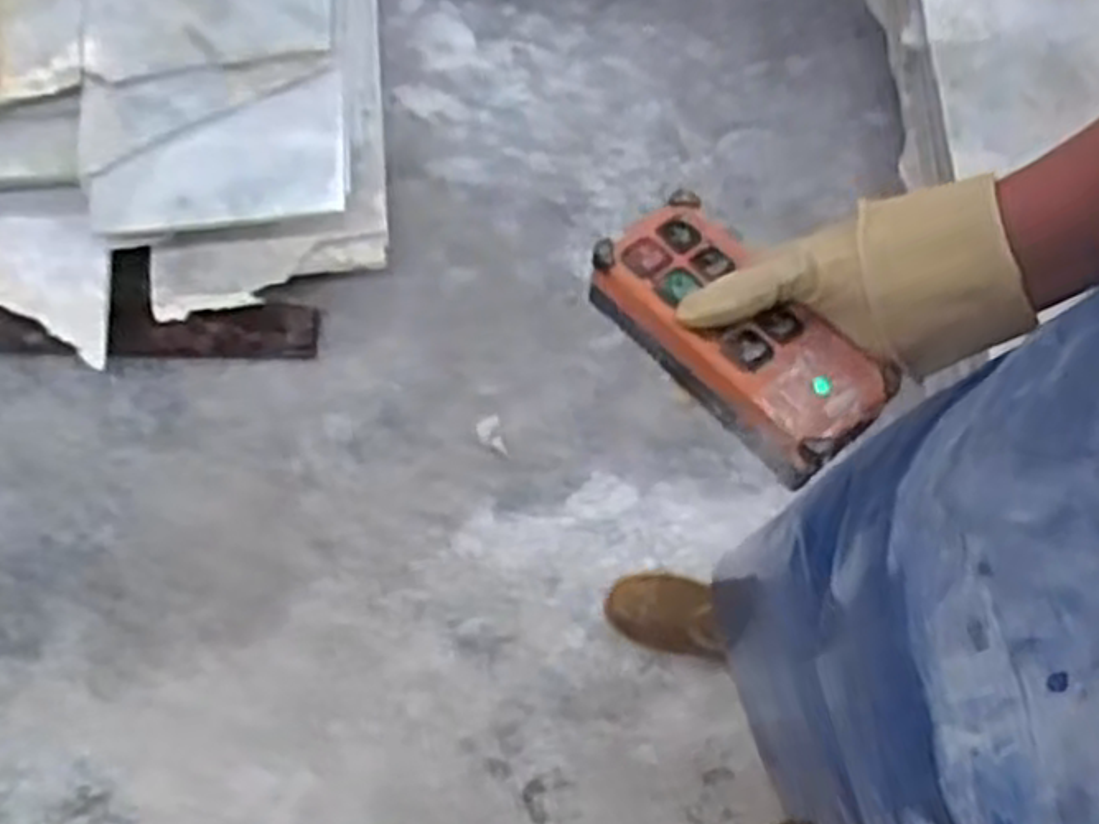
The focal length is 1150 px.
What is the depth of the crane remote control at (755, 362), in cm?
59.7
